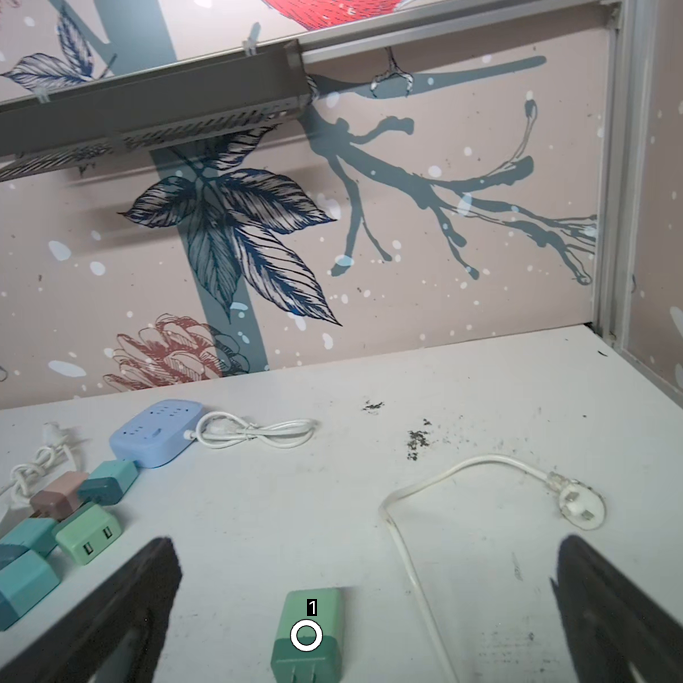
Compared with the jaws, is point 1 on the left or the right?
left
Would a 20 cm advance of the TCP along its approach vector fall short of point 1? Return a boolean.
false
